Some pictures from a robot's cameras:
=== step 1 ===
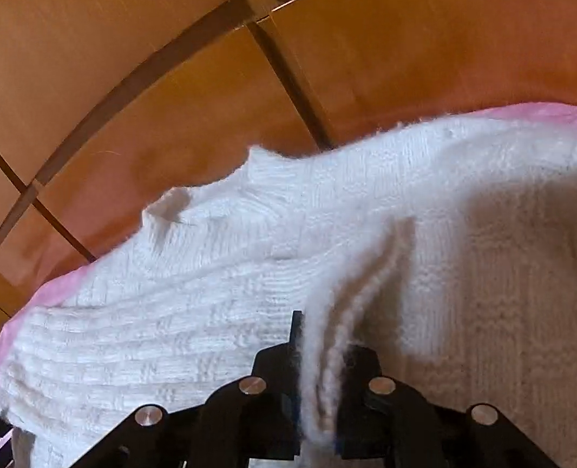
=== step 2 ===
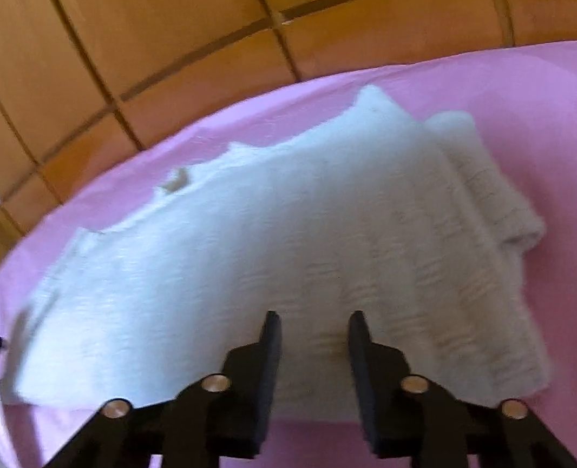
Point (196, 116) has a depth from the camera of 62.9 centimeters.
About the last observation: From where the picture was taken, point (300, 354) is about 13.4 centimeters away.
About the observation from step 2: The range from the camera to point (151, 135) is 66.7 centimeters.
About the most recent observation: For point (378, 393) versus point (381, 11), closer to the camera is point (378, 393).
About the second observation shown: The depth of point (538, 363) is 9.0 centimeters.
